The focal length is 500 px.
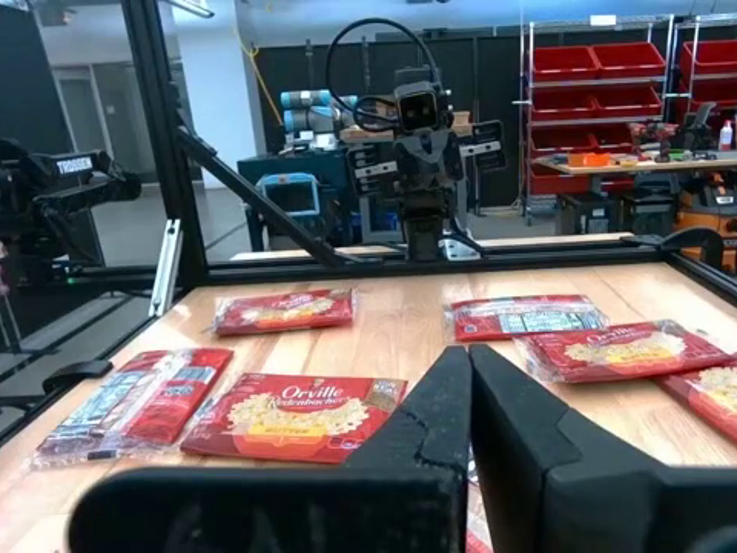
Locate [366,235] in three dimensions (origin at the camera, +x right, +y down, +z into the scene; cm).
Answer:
(-0.4, -21.7, 268.5)

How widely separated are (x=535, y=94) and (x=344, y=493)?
3.976 meters

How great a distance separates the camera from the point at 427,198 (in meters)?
0.714

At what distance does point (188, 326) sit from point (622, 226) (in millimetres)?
2547

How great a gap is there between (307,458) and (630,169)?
274.2cm

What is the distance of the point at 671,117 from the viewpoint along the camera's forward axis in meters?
3.505

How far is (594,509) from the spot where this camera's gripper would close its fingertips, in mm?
63

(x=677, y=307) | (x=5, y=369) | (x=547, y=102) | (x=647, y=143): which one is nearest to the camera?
(x=677, y=307)

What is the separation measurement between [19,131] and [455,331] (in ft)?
9.835

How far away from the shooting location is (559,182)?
3.055 metres

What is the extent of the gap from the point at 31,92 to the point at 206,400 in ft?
10.165

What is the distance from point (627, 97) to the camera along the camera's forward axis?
3474mm

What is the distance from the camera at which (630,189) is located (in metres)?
2.779

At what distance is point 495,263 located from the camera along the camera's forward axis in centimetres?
71.5

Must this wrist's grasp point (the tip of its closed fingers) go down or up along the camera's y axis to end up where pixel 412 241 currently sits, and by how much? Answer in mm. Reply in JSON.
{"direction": "up", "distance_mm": 70}

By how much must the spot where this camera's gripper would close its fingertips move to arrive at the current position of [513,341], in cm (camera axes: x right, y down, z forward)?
(12.9, 4.8, 39.2)

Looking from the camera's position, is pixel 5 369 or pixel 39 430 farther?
pixel 5 369

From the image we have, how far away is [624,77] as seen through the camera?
3.405m

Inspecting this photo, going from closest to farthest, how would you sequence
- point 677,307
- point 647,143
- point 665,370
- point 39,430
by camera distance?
point 665,370, point 39,430, point 677,307, point 647,143

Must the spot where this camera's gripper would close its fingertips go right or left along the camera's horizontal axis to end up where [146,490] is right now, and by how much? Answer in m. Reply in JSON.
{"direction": "left", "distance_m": 0.036}

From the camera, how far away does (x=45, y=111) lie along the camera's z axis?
116.11 inches

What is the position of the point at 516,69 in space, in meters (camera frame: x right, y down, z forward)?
(1.123, -1.559, 3.670)

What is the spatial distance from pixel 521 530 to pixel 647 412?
1.210ft

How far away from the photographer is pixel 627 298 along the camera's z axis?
57.7 centimetres

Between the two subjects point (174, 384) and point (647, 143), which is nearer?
point (174, 384)

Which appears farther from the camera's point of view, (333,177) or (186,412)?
(333,177)

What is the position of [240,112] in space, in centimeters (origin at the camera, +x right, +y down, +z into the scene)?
(-108.1, -139.7, 437.3)
